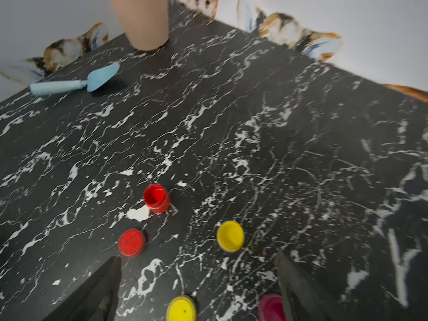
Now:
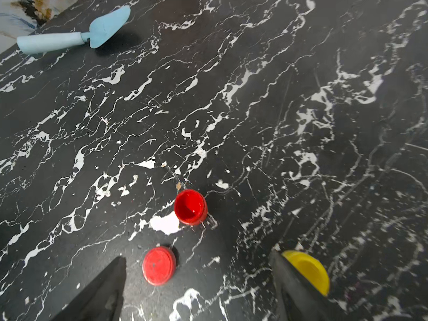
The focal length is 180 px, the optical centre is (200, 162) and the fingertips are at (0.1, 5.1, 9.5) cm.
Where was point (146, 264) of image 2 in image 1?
[121, 242]
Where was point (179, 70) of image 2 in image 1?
[154, 106]
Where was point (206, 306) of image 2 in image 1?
[166, 269]
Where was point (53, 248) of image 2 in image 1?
[48, 239]
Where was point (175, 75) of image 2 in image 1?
[151, 109]
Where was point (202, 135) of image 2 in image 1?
[168, 151]
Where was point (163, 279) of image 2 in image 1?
[134, 251]
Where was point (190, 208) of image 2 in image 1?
[155, 197]
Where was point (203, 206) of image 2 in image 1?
[164, 195]
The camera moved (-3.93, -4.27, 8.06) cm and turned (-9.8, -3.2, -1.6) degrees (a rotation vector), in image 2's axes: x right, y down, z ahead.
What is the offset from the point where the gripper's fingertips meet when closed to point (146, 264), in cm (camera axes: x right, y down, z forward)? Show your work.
In image 1: (121, 242)
Lens distortion: small
With the camera's turn undone = (121, 242) rotated by (9.8, 3.2, 1.6) degrees = (135, 204)
Parallax in y = 204 - 264 = -60 px
Pixels from centre = 204 - 162 = 42 px
Depth = (focal length × move down - pixels from centre × move ahead) / parallax = (180 × (-4.27) - 42 × 8.06) / (-60) = (-768.6 - 338.52) / (-60) = -1107.12 / (-60) = 18.5 cm
Right of the camera ≈ -5.5 cm
Down from the camera ≈ 9.7 cm
Offset = (right, down, depth) - fingertips = (-5.5, 9.7, 18.5) - (0.1, 5.1, 9.5) = (-5.6, 4.6, 9.0) cm
Between the fingers? no
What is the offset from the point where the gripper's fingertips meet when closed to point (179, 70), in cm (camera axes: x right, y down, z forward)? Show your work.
In image 1: (154, 106)
Lens distortion: small
With the camera's turn undone = (154, 106) rotated by (9.8, 3.2, 1.6) degrees = (164, 70)
Parallax in x = 164 - 179 = -15 px
Pixels from centre = 164 - 200 = -36 px
Depth = (focal length × move right - pixels from centre × move ahead) / parallax = (180 × (-3.93) - (-36) × 8.06) / (-15) = (-707.4 - (-290.16)) / (-15) = -417.24 / (-15) = 27.8 cm
Right of the camera ≈ -3.2 cm
Down from the camera ≈ -13.3 cm
Offset = (right, down, depth) - fingertips = (-3.2, -13.3, 27.8) - (0.1, 5.1, 9.5) = (-3.3, -18.4, 18.3) cm
Between the fingers? no
